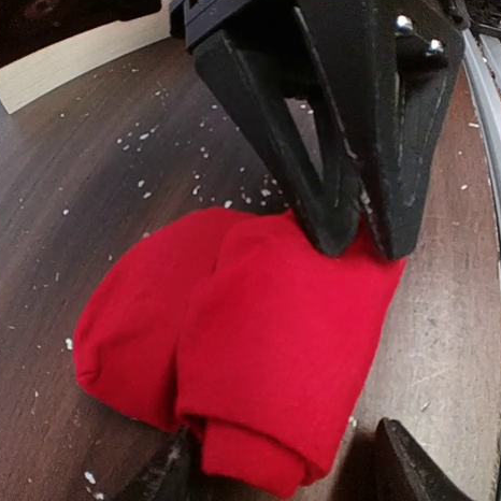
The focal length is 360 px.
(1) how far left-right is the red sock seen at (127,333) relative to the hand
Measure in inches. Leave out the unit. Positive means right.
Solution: -2
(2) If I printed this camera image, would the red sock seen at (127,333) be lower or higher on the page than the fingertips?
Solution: higher
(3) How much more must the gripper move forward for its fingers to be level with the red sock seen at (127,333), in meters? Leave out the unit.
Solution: 0.02
